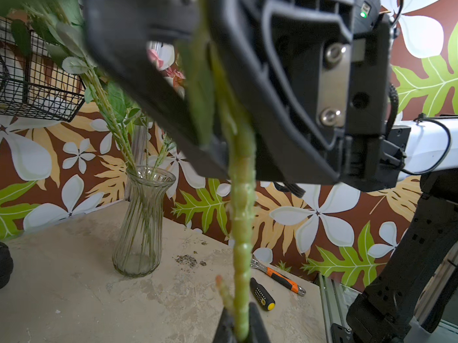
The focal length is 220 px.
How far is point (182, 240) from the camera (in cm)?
67.1
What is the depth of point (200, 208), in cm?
80.3
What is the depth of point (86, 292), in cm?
41.3
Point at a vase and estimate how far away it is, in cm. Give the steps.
Location: (136, 255)
Opposite edges: (134, 276), (152, 167)
Size in the image = sqrt((152 - 134)^2 + (276 - 167)^2) = 110 px
True size ≈ 22.3 cm
Depth = focal length * true size / size in the image = 220 * 22.3 / 110 = 44.6 cm
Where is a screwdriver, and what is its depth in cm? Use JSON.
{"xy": [265, 300], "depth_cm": 49.9}
